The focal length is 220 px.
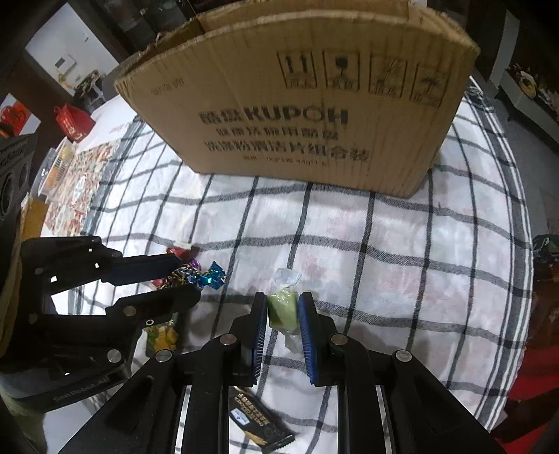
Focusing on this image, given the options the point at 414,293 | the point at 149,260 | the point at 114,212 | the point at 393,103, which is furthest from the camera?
the point at 114,212

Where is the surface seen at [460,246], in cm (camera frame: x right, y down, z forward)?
(16.4, 0.5, 14.9)

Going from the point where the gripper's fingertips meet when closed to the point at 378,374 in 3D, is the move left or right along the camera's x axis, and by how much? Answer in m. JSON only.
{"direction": "right", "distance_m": 0.033}

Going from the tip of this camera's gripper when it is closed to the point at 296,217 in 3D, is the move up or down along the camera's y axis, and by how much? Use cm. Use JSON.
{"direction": "up", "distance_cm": 5.7}

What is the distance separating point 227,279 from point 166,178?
170 millimetres

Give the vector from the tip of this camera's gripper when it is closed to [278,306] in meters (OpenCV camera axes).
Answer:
(-0.004, 0.001, -0.009)

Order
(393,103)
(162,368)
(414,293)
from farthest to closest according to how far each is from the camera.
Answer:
(414,293)
(393,103)
(162,368)

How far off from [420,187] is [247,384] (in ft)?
0.69

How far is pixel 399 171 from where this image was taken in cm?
13.6

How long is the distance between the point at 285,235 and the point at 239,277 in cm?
5.6

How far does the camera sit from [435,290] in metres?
0.15

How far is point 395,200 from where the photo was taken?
17.6cm

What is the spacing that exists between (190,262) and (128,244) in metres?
0.12

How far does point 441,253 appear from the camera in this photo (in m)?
0.15

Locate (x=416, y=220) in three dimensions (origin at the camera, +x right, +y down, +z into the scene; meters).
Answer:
(0.120, -0.018, 0.167)

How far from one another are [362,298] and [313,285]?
0.04 metres

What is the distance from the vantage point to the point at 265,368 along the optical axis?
162 mm

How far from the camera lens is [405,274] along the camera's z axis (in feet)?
0.52

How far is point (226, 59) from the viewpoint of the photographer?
0.258 feet

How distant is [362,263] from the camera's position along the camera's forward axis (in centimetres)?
16.9

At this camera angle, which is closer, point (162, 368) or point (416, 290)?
point (162, 368)

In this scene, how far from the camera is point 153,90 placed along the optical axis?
0.10 m

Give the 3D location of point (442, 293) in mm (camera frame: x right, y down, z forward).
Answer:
(136, 46, 144)

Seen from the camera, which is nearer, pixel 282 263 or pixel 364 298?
pixel 364 298

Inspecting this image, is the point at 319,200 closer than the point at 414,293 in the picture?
No

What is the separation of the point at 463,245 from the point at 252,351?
19.7cm

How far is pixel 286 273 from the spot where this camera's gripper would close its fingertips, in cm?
1.6
